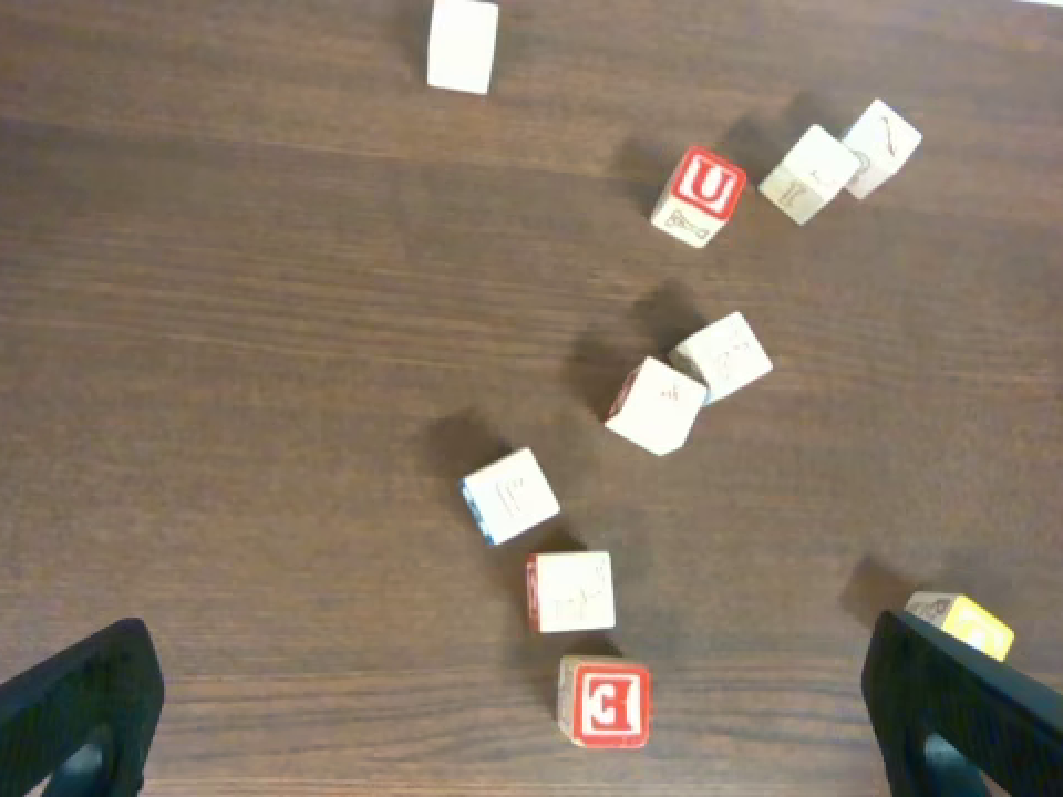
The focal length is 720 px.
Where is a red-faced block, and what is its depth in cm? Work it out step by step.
Location: (607, 707)
Endpoints: (604, 658), (604, 747)
Apparent size = 747 − 658 = 89 px
True size ≈ 3.3 cm
Distance = focal length × true size / apparent size = 720 × 3.3 / 89 = 26.7 cm
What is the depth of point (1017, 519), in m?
0.36
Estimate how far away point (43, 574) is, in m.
0.29
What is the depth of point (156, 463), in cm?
30.7
